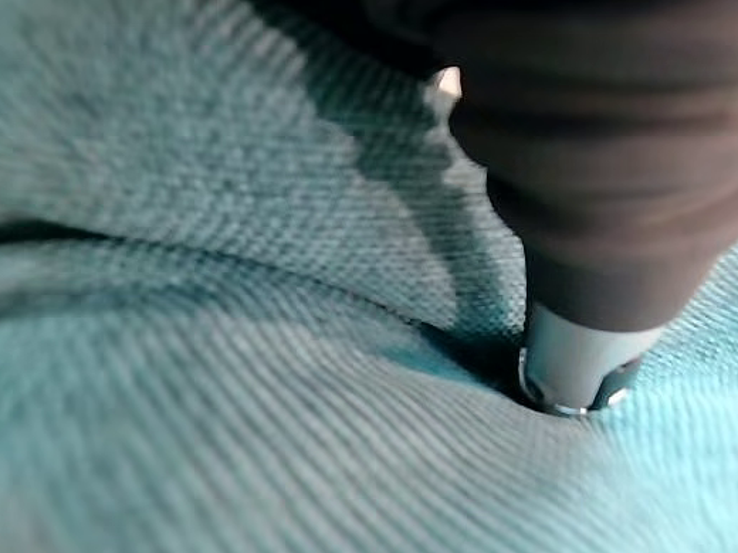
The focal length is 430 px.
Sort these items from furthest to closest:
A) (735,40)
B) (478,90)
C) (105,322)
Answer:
(105,322) → (478,90) → (735,40)

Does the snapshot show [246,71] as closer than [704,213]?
No

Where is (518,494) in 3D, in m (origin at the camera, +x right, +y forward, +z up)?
(0.034, 0.091, -0.049)

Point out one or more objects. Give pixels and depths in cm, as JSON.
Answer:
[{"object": "teal ribbed woven cushion", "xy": [206, 451], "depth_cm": 8.0}]

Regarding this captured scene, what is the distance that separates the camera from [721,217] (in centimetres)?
7.2

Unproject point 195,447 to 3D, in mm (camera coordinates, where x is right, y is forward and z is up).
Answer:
(-33, 80, -32)

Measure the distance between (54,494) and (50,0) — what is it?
96 millimetres

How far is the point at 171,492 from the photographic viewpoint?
7.4cm

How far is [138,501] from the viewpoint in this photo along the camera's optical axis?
0.072 meters

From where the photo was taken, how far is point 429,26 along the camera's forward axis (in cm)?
7.1

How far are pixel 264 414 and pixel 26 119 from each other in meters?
0.085

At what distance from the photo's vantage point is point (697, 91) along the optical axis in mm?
59

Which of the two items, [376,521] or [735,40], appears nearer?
[735,40]

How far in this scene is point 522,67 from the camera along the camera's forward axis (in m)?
0.066

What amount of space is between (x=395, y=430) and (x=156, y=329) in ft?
0.191

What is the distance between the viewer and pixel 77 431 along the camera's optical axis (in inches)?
3.16

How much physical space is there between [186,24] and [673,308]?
0.121m

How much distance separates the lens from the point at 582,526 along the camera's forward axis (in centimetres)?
9.1
